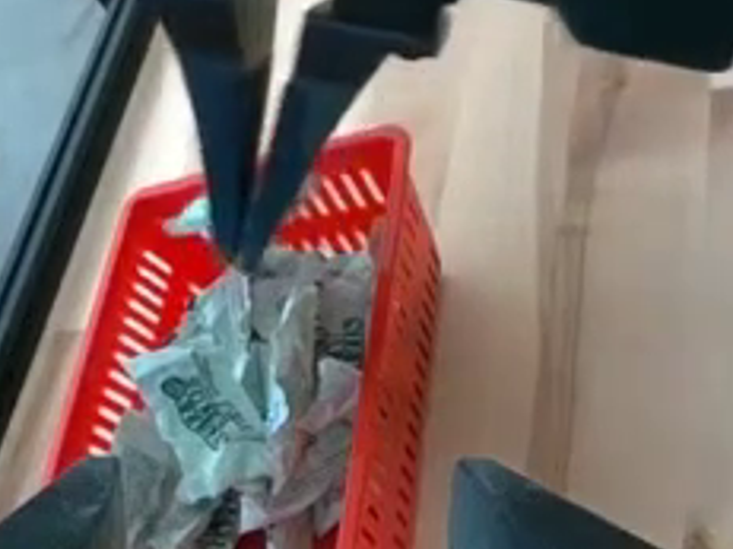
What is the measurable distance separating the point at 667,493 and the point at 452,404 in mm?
71

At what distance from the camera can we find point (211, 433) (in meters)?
0.302

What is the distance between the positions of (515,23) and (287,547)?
219mm

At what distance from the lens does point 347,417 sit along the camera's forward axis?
0.304 m

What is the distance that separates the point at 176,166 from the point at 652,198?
21.4cm

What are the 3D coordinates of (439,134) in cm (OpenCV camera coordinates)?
(2.5, -5.2, 39.5)

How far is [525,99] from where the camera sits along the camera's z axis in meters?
0.384

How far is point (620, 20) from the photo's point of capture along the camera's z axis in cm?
21.4

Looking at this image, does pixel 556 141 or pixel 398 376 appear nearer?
pixel 398 376

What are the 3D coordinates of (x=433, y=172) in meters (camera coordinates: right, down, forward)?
(0.022, -0.036, 0.385)

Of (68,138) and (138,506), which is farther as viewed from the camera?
(68,138)

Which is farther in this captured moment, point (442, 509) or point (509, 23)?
point (509, 23)

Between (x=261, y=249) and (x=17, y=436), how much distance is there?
0.206m

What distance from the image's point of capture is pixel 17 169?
213.9 centimetres

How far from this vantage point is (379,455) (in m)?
0.280

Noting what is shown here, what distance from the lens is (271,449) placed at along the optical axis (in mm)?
290

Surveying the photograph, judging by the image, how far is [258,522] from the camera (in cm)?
30.1

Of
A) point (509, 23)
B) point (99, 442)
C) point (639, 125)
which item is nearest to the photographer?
point (99, 442)

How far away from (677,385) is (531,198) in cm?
8.7

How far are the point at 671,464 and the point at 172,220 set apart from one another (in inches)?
7.28

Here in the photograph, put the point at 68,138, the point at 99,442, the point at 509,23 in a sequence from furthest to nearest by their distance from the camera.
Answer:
the point at 68,138
the point at 509,23
the point at 99,442

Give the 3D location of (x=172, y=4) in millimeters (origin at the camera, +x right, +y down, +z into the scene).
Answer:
(-43, -59, 225)

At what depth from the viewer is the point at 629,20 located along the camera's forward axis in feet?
0.700
